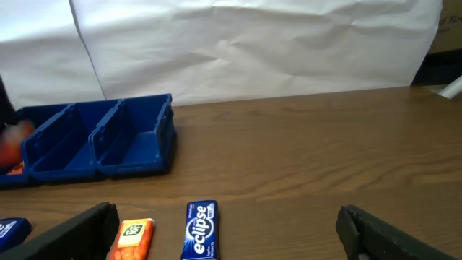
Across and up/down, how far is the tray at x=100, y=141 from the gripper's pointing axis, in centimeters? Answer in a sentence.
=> In the gripper's own frame, pointing the fingers straight at the tray at x=100, y=141 calls for a shift of 20.1 centimeters left and 10.8 centimeters down.
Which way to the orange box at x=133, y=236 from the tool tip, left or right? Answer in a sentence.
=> Measured against the claw, the orange box at x=133, y=236 lies left.
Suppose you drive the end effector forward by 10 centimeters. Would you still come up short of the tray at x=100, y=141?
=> yes
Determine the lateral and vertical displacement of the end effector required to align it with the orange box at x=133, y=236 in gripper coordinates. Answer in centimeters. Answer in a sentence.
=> The sideways and vertical offset from the gripper's axis to the orange box at x=133, y=236 is 11.1 centimeters left and 15.6 centimeters down.
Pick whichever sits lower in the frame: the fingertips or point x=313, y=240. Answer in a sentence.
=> In the frame, point x=313, y=240 appears lower than the fingertips.
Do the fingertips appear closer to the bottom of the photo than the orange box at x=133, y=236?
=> No.
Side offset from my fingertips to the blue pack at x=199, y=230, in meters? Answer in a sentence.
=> To be in line with the blue pack at x=199, y=230, the fingertips should slide 0.035 meters left.
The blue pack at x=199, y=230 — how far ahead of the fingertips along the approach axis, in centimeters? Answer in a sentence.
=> For the fingertips to be even with the blue pack at x=199, y=230, the arm must advance 10.4 centimeters.
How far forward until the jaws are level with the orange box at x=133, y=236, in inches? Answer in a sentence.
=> Depth-wise, along the approach, the orange box at x=133, y=236 lies in front of the fingers by 4.0 inches.
